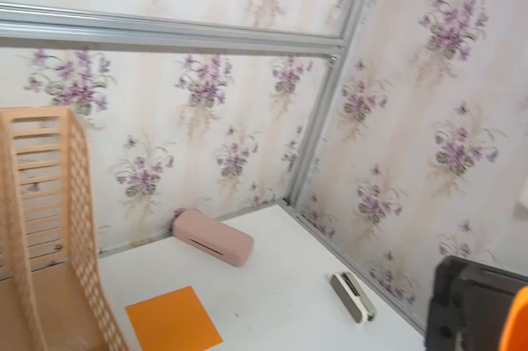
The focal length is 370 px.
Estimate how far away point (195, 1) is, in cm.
60.4
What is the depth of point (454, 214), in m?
0.739
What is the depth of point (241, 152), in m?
0.842
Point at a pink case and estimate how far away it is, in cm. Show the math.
Position in the image: (212, 239)
Opposite edges: (174, 218), (250, 255)
Size in pixels = sqrt((250 - 174)^2 + (255 - 218)^2) = 85 px
Physical size: about 17.2 cm
Depth = focal length * physical size / size in pixels = 370 * 17.2 / 85 = 74.9 cm
